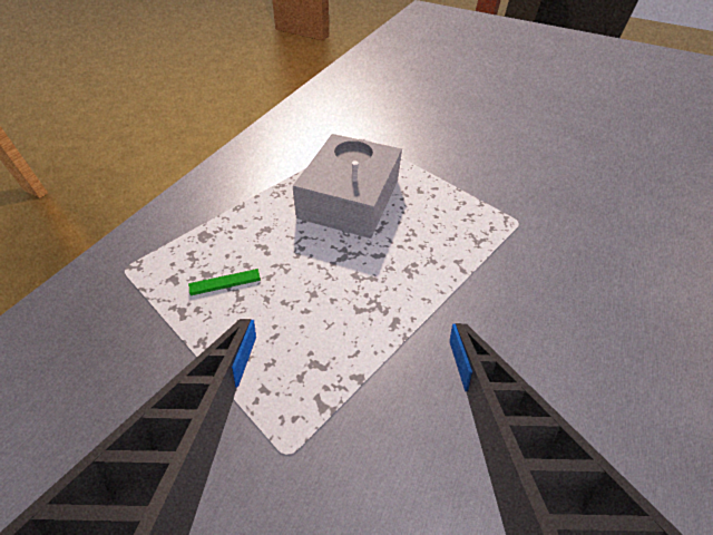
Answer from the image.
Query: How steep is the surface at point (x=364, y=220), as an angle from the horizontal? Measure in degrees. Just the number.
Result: 90
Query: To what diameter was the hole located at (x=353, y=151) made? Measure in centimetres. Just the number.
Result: 4.7
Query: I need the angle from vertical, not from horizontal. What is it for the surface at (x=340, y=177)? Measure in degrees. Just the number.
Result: 90
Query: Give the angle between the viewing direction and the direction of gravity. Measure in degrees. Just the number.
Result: 40
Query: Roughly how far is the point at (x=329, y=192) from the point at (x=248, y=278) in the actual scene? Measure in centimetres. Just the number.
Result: 12.3
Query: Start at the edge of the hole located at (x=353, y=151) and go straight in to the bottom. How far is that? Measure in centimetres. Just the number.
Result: 0.9
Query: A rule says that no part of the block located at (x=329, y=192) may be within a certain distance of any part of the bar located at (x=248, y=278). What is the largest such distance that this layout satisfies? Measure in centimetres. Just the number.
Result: 8.7
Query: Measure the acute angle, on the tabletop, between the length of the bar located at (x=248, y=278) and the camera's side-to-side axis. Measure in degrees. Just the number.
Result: 18
